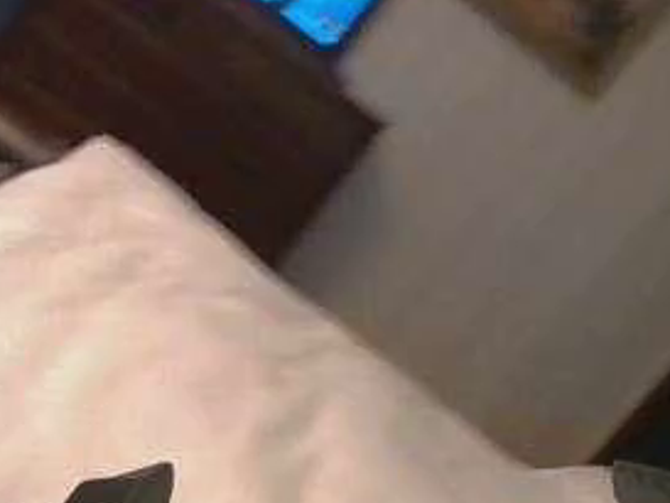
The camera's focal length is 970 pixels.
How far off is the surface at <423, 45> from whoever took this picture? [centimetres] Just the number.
344.0
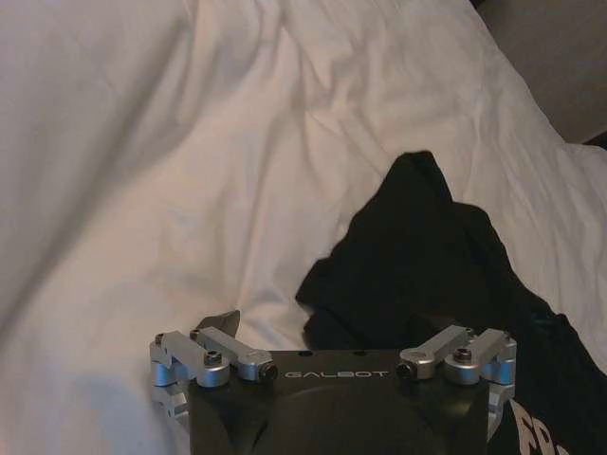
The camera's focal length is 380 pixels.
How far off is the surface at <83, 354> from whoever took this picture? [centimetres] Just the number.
15.7
